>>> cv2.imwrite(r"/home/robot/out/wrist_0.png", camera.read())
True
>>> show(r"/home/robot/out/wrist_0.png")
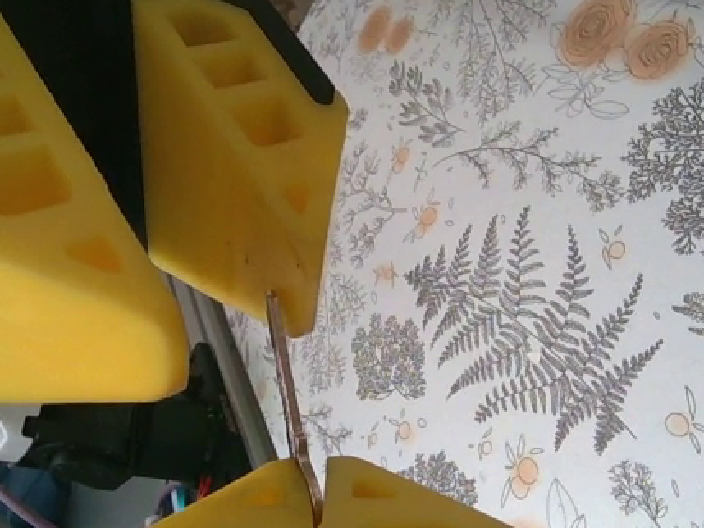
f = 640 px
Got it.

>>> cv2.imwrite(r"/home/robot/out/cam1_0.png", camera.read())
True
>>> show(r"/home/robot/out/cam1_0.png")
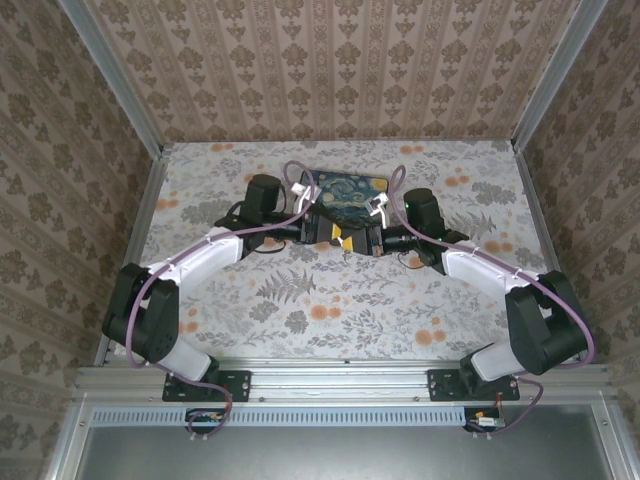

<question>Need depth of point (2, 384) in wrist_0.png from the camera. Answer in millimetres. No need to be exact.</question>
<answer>81 millimetres</answer>
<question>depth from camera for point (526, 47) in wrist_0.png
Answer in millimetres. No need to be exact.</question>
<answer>350 millimetres</answer>
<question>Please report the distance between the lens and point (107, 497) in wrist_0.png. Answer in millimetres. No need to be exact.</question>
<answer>688 millimetres</answer>
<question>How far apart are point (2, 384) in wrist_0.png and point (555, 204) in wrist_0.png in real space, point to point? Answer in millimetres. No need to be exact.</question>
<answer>268 millimetres</answer>
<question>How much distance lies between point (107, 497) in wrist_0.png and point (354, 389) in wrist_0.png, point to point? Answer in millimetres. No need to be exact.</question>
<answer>442 millimetres</answer>
